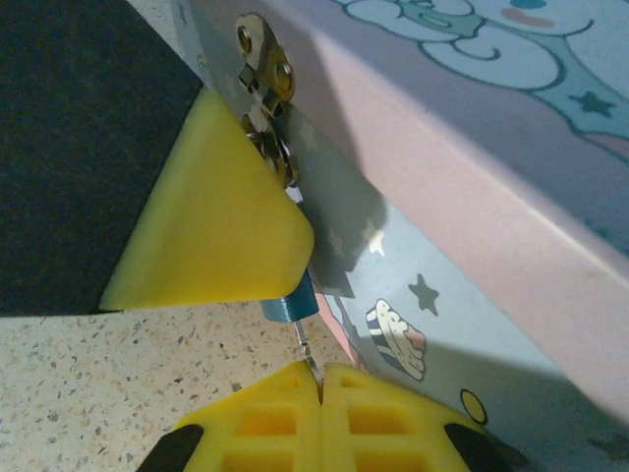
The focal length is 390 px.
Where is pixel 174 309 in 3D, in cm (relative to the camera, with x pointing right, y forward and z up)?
(-5.8, 15.8, -2.8)

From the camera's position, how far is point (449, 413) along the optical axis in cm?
6.7

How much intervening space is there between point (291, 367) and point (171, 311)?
0.290 feet

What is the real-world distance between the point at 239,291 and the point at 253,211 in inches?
0.56

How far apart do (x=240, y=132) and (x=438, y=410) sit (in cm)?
5.9

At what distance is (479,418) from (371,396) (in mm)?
19

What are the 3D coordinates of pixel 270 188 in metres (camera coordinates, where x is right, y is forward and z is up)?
(-0.008, 0.068, 0.009)

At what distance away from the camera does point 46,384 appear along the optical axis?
14.9 centimetres

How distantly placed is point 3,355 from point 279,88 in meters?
0.17

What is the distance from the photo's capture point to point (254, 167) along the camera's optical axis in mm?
64

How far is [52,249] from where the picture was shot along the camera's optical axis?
0.05 metres

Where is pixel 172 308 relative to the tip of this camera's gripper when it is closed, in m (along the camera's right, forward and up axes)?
(-0.061, 0.065, 0.006)

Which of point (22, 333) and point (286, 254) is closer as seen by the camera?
point (286, 254)

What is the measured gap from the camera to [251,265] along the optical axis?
6.8 centimetres

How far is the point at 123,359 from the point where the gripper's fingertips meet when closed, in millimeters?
96

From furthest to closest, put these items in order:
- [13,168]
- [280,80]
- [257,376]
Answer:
[257,376] → [280,80] → [13,168]

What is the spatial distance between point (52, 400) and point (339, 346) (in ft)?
0.37

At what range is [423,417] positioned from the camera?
0.215 feet

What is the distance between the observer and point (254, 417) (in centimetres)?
7.2

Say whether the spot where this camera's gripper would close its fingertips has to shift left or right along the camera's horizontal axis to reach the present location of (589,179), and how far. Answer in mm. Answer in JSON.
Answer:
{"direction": "right", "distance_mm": 24}

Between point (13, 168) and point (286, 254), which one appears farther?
point (286, 254)

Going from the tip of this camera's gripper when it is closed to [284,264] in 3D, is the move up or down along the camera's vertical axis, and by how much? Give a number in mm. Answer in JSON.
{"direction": "up", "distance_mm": 30}

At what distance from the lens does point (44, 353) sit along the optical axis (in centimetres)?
15.6

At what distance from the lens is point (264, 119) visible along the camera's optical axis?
82mm

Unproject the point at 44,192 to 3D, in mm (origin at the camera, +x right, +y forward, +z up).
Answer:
(-34, 47, 6)

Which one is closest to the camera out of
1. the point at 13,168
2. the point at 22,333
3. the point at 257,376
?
the point at 13,168
